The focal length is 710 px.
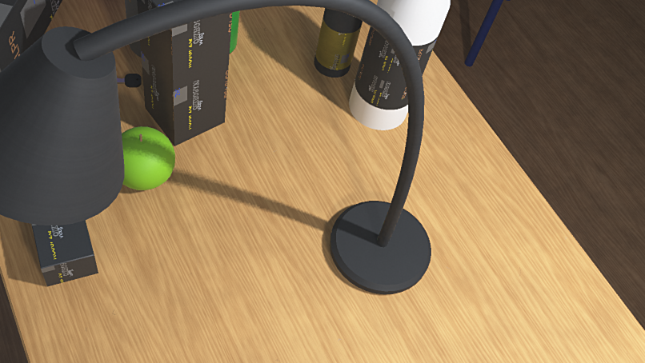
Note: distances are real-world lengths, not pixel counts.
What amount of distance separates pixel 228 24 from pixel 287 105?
0.19m

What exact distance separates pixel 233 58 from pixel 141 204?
246 millimetres

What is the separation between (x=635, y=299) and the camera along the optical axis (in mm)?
1868

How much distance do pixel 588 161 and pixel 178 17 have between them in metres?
1.93

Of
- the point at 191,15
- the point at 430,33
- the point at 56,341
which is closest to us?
the point at 191,15

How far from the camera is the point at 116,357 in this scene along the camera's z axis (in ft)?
2.25

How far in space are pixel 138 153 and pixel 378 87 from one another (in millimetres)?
286

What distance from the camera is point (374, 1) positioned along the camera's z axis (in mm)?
1029

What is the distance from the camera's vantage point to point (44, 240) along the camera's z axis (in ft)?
2.29

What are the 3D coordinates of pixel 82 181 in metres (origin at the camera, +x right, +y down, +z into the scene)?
(-0.141, 0.000, 0.419)

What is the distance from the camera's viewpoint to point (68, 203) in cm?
42.1

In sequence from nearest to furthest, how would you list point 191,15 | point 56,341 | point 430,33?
point 191,15 < point 56,341 < point 430,33

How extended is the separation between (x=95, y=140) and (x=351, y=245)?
0.41m

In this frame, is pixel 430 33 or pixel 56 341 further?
pixel 430 33

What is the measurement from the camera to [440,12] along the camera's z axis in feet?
2.46

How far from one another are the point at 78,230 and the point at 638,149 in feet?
6.22

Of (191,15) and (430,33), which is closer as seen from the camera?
(191,15)

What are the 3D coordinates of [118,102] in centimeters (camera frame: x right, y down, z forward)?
(-12.1, -4.7, 42.3)

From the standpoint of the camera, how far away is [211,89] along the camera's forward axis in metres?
0.79

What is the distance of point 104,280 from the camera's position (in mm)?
728

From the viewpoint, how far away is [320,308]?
2.455 ft

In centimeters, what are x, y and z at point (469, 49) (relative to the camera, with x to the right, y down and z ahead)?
(47.3, -42.4, 229.8)
